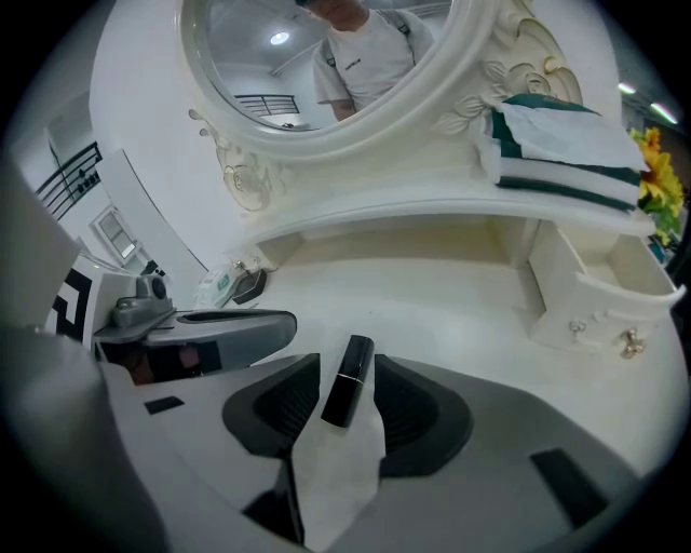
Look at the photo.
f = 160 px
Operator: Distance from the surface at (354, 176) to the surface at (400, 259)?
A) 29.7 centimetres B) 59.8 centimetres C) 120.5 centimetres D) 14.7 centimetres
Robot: D
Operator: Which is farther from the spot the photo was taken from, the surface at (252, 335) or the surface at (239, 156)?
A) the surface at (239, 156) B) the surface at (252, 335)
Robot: A
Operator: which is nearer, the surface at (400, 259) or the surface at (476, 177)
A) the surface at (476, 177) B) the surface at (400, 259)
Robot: A
